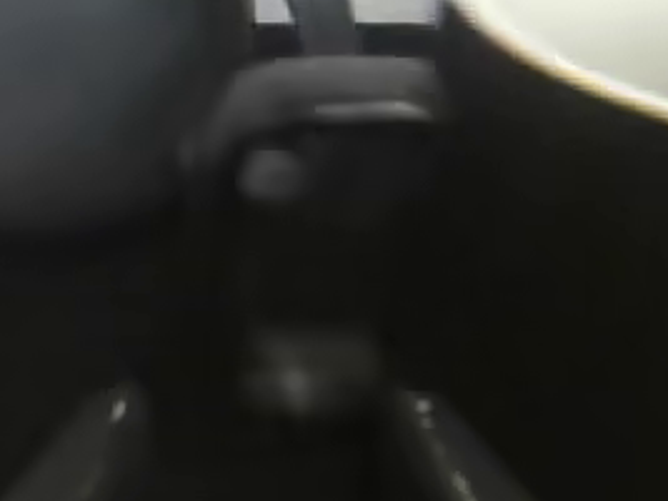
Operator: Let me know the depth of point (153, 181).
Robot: I'd say 9.9 inches.
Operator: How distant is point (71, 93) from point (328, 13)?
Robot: 2.1 inches or so.
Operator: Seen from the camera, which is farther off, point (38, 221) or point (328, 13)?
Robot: Point (38, 221) is more distant.
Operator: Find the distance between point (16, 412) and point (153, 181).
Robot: Best guess: 2.4 inches.
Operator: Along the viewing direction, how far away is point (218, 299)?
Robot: About 9.4 inches from the camera.
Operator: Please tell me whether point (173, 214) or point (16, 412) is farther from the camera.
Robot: Point (173, 214) is further.
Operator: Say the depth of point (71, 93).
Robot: 8.9 inches.
